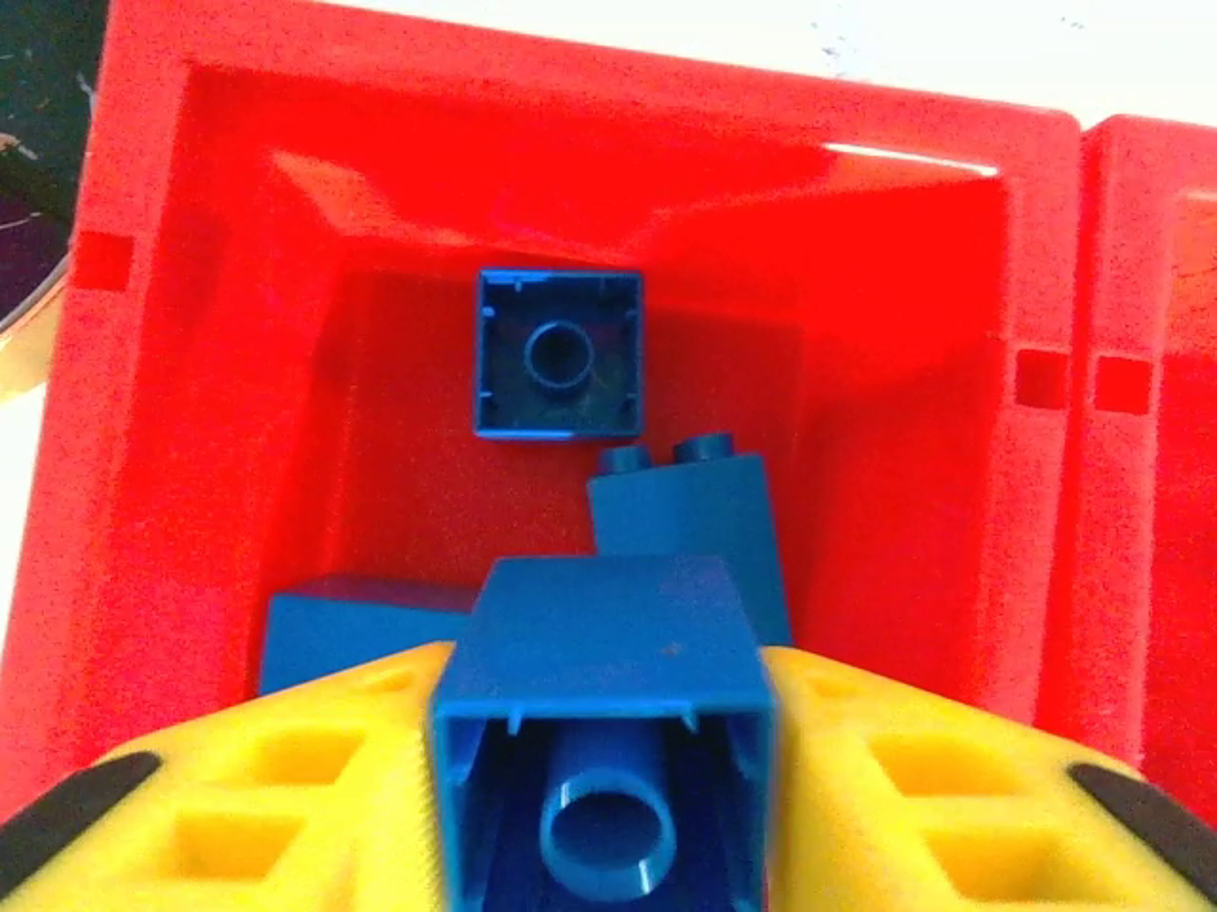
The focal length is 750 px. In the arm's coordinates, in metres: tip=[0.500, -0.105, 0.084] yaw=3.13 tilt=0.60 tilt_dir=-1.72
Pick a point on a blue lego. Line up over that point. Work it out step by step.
Blue lego: pixel (601, 703)
Spot straight below the gripper: (613, 684)
Gap right in the image ≈ -0.004 m
Gap up in the image ≈ 0.005 m (measured in the arm's xy plane; from this camera angle, the point appears below the landing spot)
Image right, in the arm's axes = (cos(yaw), sin(yaw)) = (cos(3.13), sin(3.13)) = (-1.000, 0.012)
Image up, in the arm's axes = (-sin(yaw), cos(yaw)) = (-0.012, -1.000)
Move = gap right × image right + gap up × image up = -0.004 × (-1.000, 0.012) + 0.005 × (-0.012, -1.000) = (0.004, -0.005) m
New position = tip + move = (0.500, -0.105) + (0.004, -0.005) = (0.504, -0.110) m
Length of the move = √(0.004² + (-0.005)²) = 0.006 m
Lined up before moving (within 0.02 m)? 0.006 < 0.02, so yes
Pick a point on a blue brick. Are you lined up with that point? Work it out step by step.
Blue brick: pixel (331, 626)
Spot straight below the gripper: (613, 684)
Gap right in the image ≈ -0.045 m
Gap up in the image ≈ 0.001 m
Image right, in the arm's axes = (cos(yaw), sin(yaw)) = (cos(3.13), sin(3.13)) = (-1.000, 0.012)
Image up, in the arm's axes = (-sin(yaw), cos(yaw)) = (-0.012, -1.000)
Move = gap right × image right + gap up × image up = -0.045 × (-1.000, 0.012) + 0.001 × (-0.012, -1.000) = (0.045, -0.002) m
New position = tip + move = (0.500, -0.105) + (0.045, -0.002) = (0.545, -0.107) m
Length of the move = √(0.045² + (-0.002)²) = 0.045 m
Lined up (within 0.02 m)? 0.045 ≥ 0.02, so no
